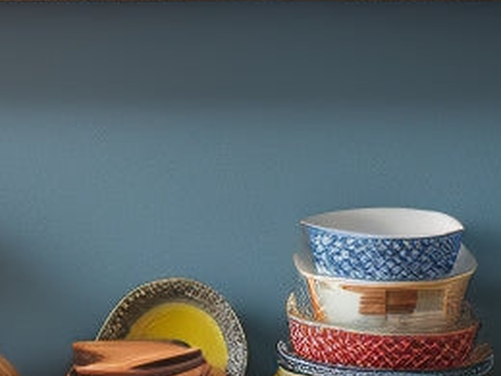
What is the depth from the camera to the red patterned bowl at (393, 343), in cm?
244.9
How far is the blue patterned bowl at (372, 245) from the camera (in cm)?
245.1
